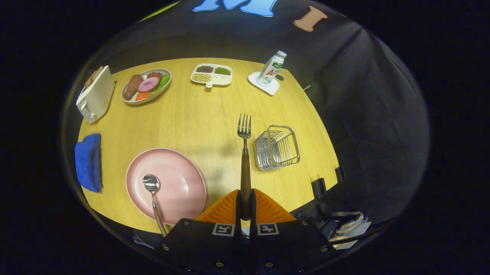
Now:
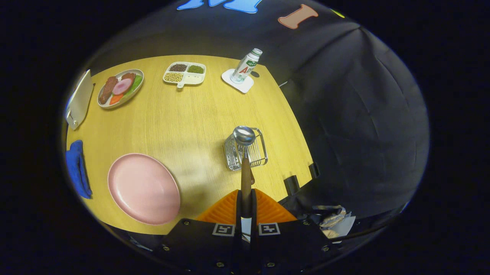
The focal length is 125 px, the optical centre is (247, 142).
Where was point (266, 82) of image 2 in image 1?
[291, 85]
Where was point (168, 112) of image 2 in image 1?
[197, 111]
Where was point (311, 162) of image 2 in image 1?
[337, 165]
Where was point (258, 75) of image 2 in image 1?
[282, 79]
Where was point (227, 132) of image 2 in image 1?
[257, 132]
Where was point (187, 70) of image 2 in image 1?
[213, 71]
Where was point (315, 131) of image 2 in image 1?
[340, 135]
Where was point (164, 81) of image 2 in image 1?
[192, 81]
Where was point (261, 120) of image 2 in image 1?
[289, 121]
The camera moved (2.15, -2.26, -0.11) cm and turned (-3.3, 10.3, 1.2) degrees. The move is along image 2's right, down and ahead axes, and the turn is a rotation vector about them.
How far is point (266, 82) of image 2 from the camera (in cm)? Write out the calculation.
Match in image 1: (291, 85)
Lens distortion: too large to triangulate
Depth ≈ 61.0 cm
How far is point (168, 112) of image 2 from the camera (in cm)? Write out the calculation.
Match in image 1: (197, 111)
Lens distortion: too large to triangulate
Depth ≈ 30.7 cm
